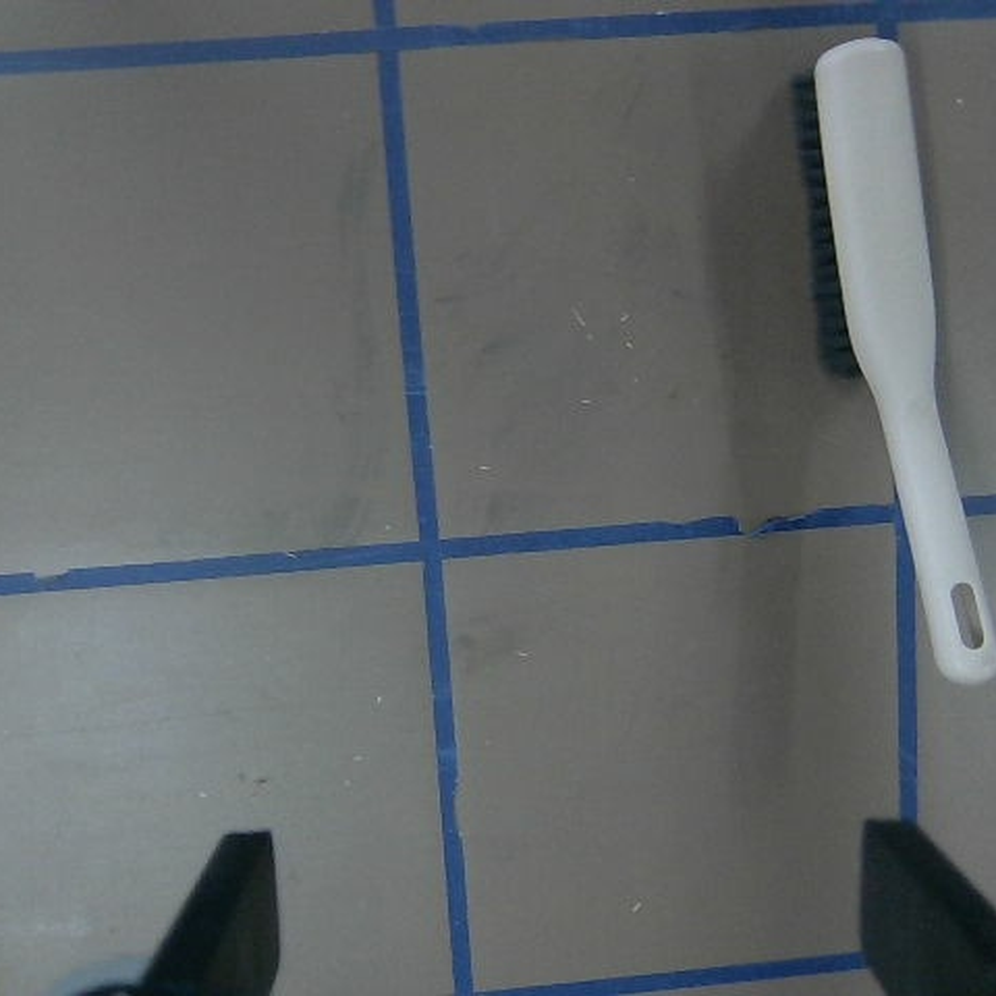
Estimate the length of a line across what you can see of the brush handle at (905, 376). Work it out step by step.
True size ≈ 27.1 cm
Edges: (852, 41), (953, 679)
Size in the image = √((953 − 852)² + (679 − 41)²) = 646 px
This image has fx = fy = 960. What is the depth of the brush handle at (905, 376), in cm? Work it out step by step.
Distance = focal length × true size ÷ size in the image = 960 × 27.1 ÷ 646 = 40.3 cm
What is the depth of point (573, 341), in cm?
46.0
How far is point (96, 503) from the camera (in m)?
0.457
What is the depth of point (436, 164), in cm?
44.7
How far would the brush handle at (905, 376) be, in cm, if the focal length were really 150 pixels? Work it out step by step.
Distance = focal length × true size ÷ size in the image = 150 × 27.1 ÷ 646 = 6.3 cm
